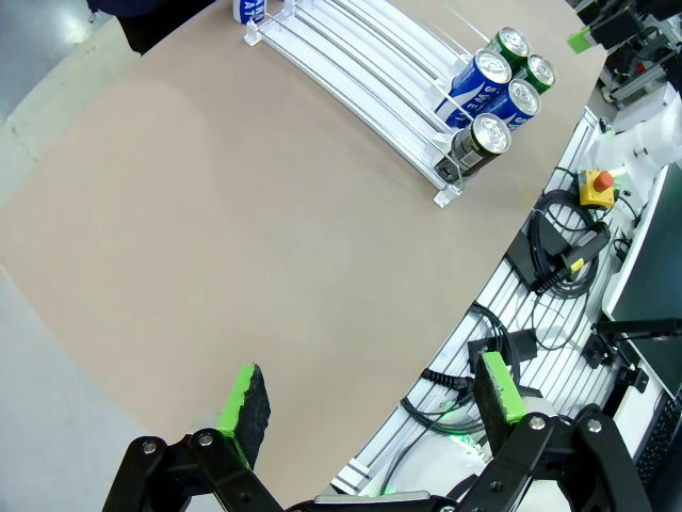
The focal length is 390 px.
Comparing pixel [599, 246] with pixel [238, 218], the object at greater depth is pixel [599, 246].
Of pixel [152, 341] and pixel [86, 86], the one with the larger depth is pixel [86, 86].
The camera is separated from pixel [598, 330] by 65 cm.
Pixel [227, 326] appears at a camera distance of 45 cm.
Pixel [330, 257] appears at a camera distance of 48 cm.
